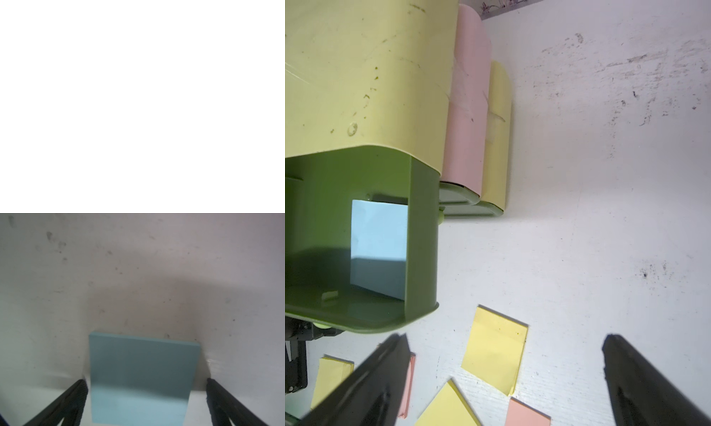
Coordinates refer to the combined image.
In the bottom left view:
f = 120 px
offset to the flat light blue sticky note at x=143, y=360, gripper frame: Left 0.4 cm; up 2.5 cm; back 0.0 cm
